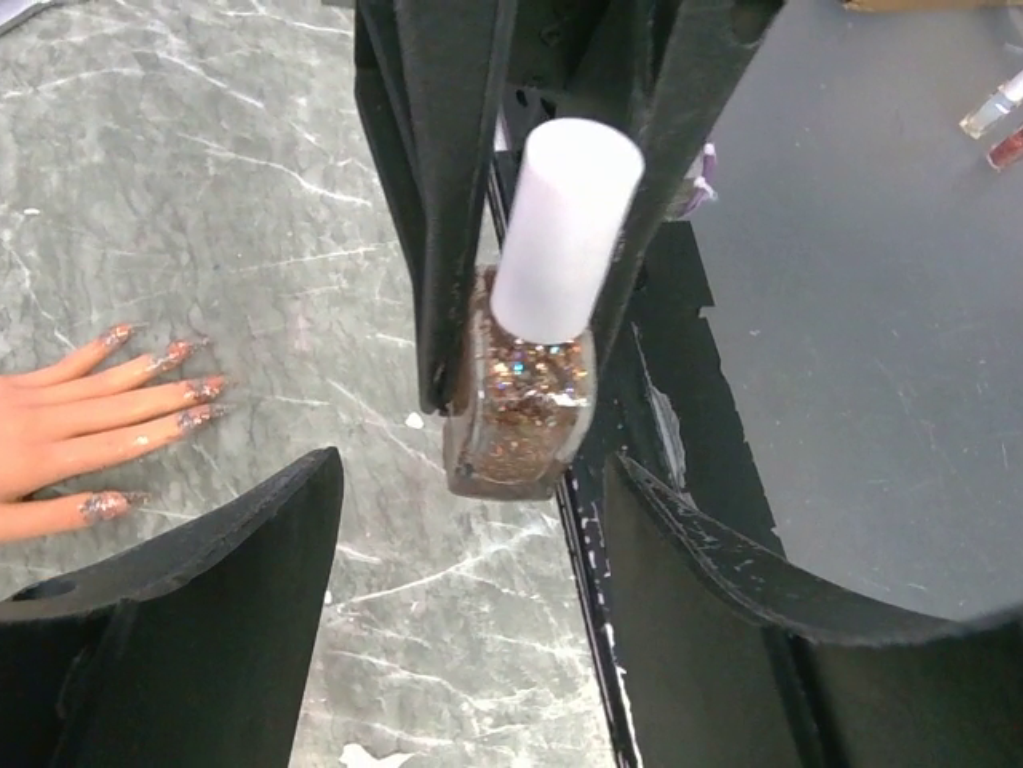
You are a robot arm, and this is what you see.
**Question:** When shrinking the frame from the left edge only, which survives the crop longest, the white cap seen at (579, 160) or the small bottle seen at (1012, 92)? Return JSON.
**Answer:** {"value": "the small bottle"}

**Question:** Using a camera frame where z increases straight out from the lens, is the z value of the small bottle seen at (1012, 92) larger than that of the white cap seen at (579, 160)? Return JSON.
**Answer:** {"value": "yes"}

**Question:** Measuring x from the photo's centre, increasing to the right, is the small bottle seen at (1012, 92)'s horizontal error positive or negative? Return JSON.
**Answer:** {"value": "positive"}

